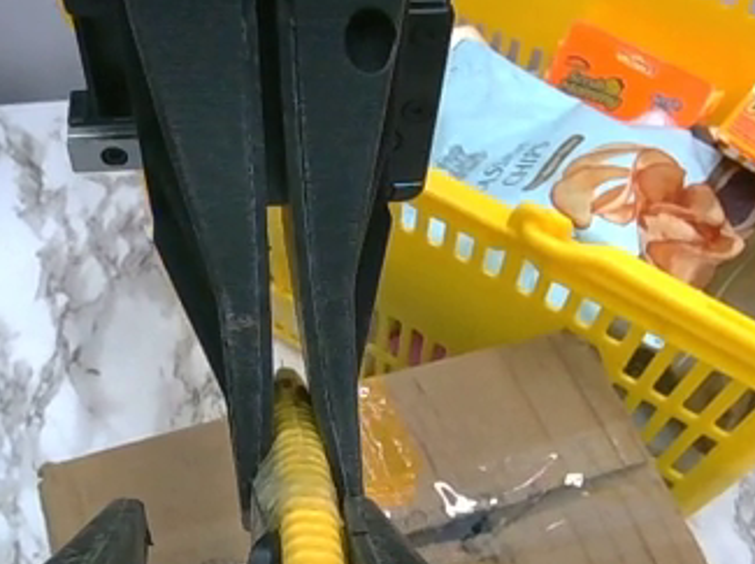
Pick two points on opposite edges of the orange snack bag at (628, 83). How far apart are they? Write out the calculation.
Physical span ≈ 10.3 cm
Edge pixels: (558, 49), (700, 118)
Span in the image = √((700 - 558)² + (118 - 49)²) = 158 px
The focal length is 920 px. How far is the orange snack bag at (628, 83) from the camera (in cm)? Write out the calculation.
Distance from the camera = focal length · physical span / span in the image = 920 · 10.3 / 158 = 60.0 cm
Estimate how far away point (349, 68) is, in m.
0.14
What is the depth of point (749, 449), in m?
0.41
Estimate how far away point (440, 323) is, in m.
0.49
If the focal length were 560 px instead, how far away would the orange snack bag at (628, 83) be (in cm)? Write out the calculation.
Distance from the camera = focal length · physical span / span in the image = 560 · 10.3 / 158 = 36.5 cm
